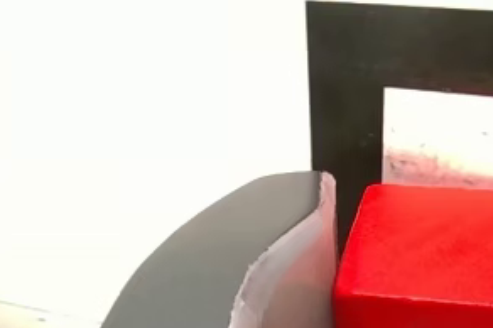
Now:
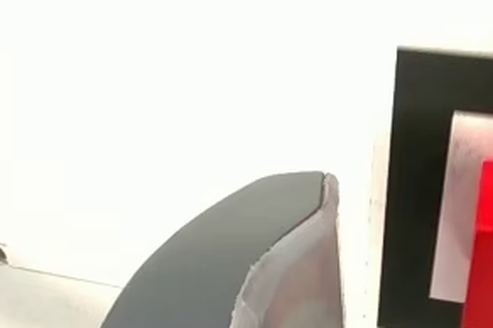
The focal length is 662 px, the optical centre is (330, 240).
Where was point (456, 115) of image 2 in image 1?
[385, 92]
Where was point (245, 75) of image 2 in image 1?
[128, 48]
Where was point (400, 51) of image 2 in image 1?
[311, 4]
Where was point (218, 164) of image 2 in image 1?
[113, 161]
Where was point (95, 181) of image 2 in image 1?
out of view
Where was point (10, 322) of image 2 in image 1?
out of view
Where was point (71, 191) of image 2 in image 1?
out of view
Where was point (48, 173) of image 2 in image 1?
out of view
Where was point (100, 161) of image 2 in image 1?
out of view
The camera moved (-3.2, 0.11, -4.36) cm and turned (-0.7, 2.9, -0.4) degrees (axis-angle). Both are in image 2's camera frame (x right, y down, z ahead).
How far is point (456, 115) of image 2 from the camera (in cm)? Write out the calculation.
Same point in image 1: (385, 92)
Lens distortion: small
With the camera's turn undone = (385, 92) rotated by (0.7, -2.9, 0.4) degrees = (353, 84)
Shift in x = 353 − 456 = -103 px
Pixels from centre = 353 − 330 = 23 px
Depth = (focal length × move right − pixels from centre × move ahead) ÷ shift = (662 × (-3.2) − 23 × (-4.36)) ÷ (-103) = (-2118.4 − (-100.28)) ÷ (-103) = -2018.12 ÷ (-103) = 19.6 cm
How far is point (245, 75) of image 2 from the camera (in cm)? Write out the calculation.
Same point in image 1: (128, 48)
Lens distortion: small
With the camera's turn undone = (128, 48) rotated by (0.7, -2.9, 0.4) degrees = (91, 34)
Shift in x = 91 − 245 = -154 px
Pixels from centre = 91 − 330 = -239 px
Depth = (focal length × move right − pixels from centre × move ahead) ÷ shift = (662 × (-3.2) − (-239) × (-4.36)) ÷ (-154) = (-2118.4 − 1042.04) ÷ (-154) = -3160.44 ÷ (-154) = 20.5 cm
